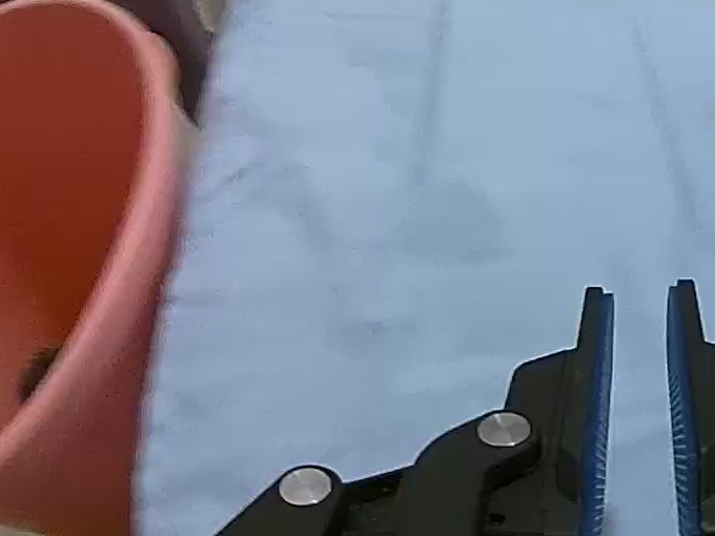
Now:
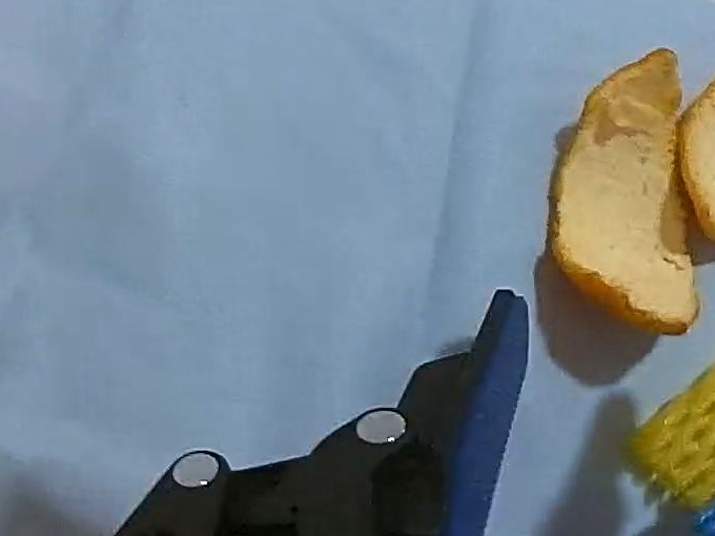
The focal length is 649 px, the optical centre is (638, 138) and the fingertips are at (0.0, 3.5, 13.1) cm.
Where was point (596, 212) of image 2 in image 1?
out of view
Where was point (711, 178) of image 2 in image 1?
out of view
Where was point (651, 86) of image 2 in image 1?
out of view
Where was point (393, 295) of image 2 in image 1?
[664, 220]
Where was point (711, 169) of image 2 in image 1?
out of view
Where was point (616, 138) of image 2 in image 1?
out of view
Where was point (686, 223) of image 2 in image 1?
out of view
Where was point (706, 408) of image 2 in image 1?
out of view
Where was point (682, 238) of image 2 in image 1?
out of view
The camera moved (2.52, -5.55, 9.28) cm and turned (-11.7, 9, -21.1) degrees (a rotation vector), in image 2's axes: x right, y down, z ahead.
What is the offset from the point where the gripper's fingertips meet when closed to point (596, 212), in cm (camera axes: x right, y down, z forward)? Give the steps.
Same point in image 1: out of view, so can't triangulate
Depth ≈ 15.7 cm
Right of the camera = (x − centre x) × depth / focal length = (596 − 638) × 15.7 / 649 = -1.0 cm
Down from the camera = (y − centre y) × depth / focal length = (212 − 138) × 15.7 / 649 = 1.8 cm
From the fingertips = (right, down, depth) − fingertips = (-1.0, 1.8, 15.7) − (0.0, 3.5, 13.1) = (-1.0, -1.7, 2.6) cm
Between the fingers? no
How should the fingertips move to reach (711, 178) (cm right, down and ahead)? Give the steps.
Same point in image 1: out of view, so can't triangulate
Depth ≈ 17.4 cm
Right of the camera = (x − centre x) × depth / focal length = (711 − 638) × 17.4 / 649 = 2.0 cm
Down from the camera = (y − centre y) × depth / focal length = (178 − 138) × 17.4 / 649 = 1.1 cm
From the fingertips = (right, down, depth) − fingertips = (2.0, 1.1, 17.4) − (0.0, 3.5, 13.1) = (2.0, -2.4, 4.3) cm
Between the fingers? no
